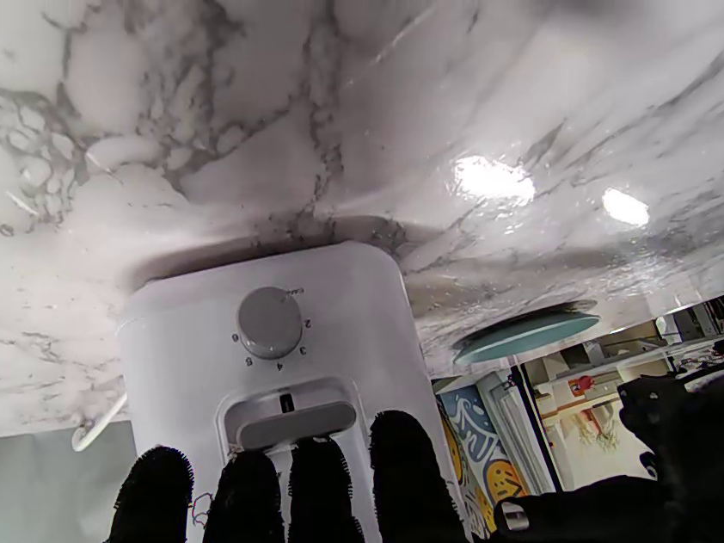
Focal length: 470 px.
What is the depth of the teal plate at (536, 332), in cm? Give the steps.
Physical size ≈ 15.4 cm
Edge pixels: (457, 355), (590, 314)
Size in the image = √((590 - 457)² + (355 - 314)²) = 139 px
Distance = focal length × physical size / size in the image = 470 × 15.4 / 139 = 52.1 cm
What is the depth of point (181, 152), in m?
0.149
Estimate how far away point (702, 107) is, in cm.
19.9
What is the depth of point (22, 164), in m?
0.137
